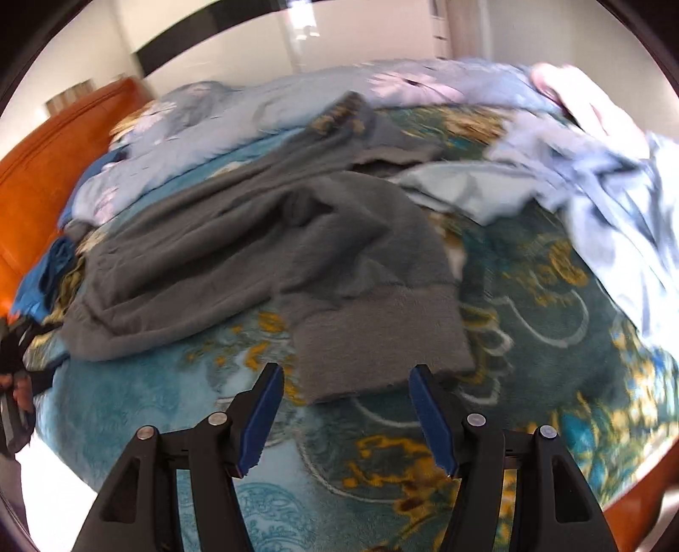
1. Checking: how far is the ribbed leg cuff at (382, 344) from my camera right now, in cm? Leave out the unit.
14.8
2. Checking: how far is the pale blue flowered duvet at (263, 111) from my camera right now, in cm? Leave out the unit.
47.7
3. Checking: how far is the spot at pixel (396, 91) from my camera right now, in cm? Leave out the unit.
40.1
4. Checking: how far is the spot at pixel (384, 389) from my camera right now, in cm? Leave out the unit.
15.0
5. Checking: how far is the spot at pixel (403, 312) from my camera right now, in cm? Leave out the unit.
15.3
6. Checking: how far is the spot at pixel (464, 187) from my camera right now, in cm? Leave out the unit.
20.0
